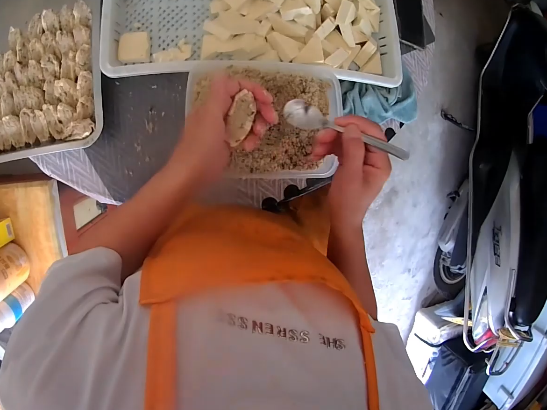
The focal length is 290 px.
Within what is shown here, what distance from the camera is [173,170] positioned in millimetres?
278

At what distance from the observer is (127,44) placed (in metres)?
0.326

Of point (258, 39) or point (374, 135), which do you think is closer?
point (374, 135)

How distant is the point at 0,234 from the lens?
0.408m

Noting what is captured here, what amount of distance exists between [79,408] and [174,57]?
1.338ft

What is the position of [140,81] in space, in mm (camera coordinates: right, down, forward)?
(-190, -188, 366)

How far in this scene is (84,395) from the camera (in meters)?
0.109

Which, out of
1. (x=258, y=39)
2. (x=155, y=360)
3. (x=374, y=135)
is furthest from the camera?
(x=258, y=39)

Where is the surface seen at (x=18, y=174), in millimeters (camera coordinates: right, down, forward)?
(-1100, -143, 884)

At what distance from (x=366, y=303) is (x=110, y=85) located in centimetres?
50.2

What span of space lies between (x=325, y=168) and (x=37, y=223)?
0.614 meters

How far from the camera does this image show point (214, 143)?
0.273 m

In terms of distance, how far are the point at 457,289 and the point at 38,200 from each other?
1618 mm

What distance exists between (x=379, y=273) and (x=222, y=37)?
4.573 feet

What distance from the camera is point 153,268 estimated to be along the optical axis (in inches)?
8.74

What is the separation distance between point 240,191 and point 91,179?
0.778 feet

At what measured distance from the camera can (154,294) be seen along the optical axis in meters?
0.192

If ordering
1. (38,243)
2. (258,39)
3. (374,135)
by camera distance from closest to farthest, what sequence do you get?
(374,135), (258,39), (38,243)

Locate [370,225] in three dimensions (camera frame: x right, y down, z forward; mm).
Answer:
(489, 101, 1369)

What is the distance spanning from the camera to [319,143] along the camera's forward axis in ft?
0.991

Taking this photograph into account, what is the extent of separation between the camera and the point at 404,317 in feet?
5.039

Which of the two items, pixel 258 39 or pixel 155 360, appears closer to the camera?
pixel 155 360
